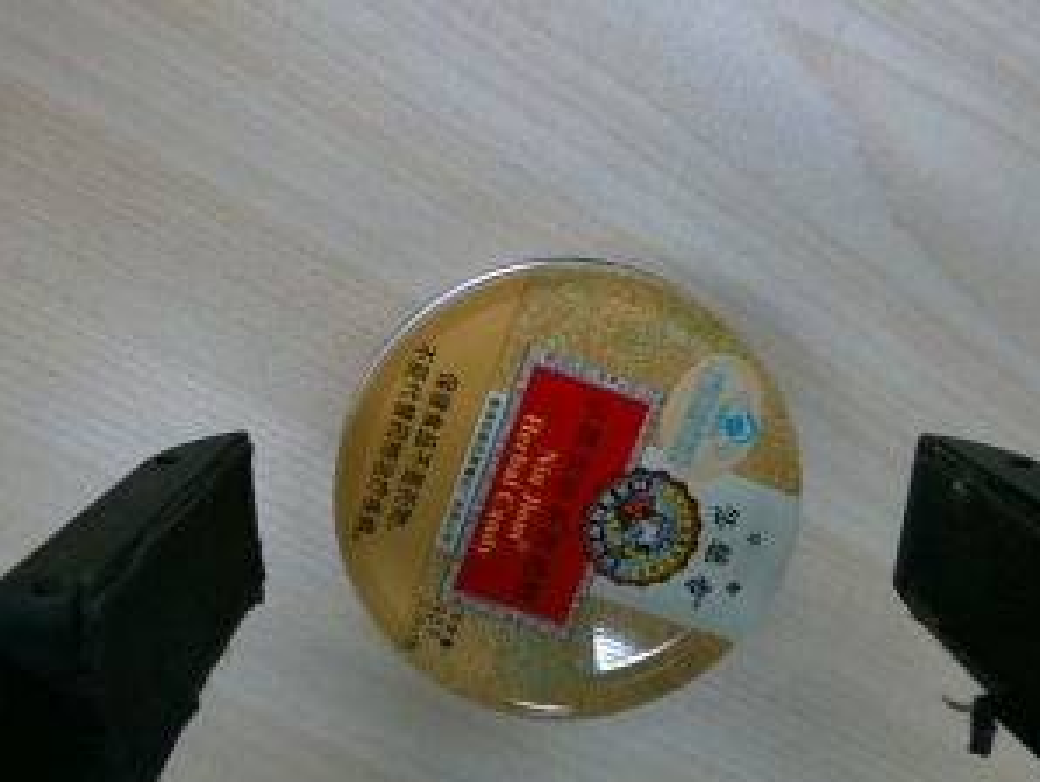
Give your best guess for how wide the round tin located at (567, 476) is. 69mm
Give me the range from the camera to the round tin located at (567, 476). 112mm
